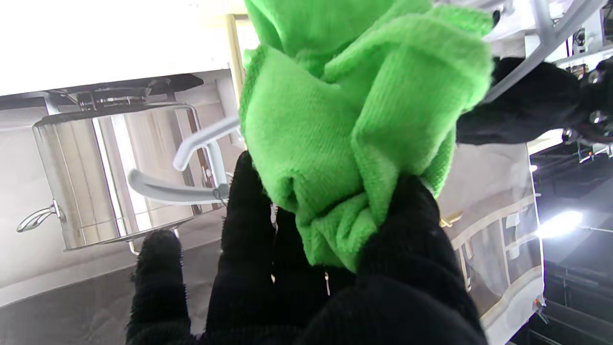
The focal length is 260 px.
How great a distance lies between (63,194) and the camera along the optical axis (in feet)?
1.532

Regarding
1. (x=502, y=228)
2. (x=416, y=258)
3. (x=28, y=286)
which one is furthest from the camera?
(x=502, y=228)

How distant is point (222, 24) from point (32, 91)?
36.1cm

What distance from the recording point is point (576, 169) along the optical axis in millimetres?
4088

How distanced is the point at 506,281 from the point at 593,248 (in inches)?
139.90

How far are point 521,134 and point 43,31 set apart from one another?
500mm

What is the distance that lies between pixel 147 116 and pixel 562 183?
5.717 m

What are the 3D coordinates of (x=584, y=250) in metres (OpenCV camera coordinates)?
(3.518, 0.914, 3.145)

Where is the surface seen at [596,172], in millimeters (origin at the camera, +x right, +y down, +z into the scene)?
(4572, -57, 3923)

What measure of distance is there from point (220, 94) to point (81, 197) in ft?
1.073

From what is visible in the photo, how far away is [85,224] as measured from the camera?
474mm

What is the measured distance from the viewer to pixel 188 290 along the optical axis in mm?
518

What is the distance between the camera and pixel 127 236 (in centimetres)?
49.0

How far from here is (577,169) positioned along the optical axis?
4082 mm

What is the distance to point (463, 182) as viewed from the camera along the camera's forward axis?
3.058 ft

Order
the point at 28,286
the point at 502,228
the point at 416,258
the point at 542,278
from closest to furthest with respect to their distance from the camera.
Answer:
the point at 416,258, the point at 28,286, the point at 502,228, the point at 542,278

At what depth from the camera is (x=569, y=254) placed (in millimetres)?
3177

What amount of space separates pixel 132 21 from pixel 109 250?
0.395 metres

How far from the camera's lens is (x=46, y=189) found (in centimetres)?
45.6

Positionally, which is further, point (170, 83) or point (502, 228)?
point (502, 228)

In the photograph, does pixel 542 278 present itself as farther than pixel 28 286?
Yes

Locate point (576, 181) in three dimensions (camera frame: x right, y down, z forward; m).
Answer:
(4.334, 0.077, 4.013)

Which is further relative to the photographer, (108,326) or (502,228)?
(502,228)
